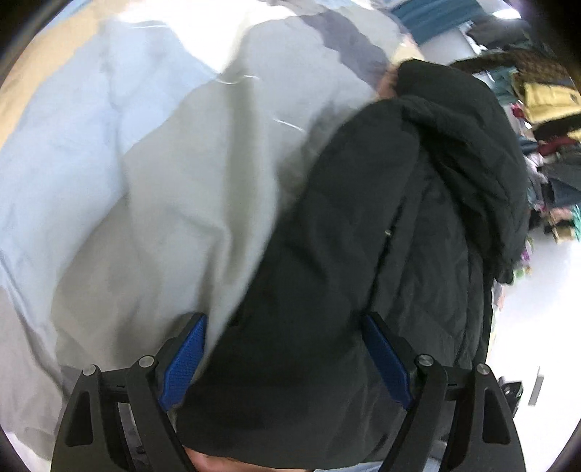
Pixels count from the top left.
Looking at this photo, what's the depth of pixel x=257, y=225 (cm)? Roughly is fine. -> Relative to the camera, pixel x=257, y=225 sits at a depth of 11 centimetres.
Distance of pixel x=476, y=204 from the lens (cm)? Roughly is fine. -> Pixel x=476, y=204 has a depth from the camera of 22 centimetres.
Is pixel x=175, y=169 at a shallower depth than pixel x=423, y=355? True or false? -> False.
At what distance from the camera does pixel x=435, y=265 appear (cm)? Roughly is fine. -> From the viewpoint of this photo, pixel x=435, y=265 is 18 centimetres away.
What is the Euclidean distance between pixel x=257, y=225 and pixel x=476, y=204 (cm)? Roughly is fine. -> Between pixel x=257, y=225 and pixel x=476, y=204, the distance is 30 centimetres.
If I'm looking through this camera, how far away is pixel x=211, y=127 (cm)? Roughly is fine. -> Pixel x=211, y=127 sits 10 centimetres from the camera.
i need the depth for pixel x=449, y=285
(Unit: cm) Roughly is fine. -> Pixel x=449, y=285 sits 20 centimetres from the camera.
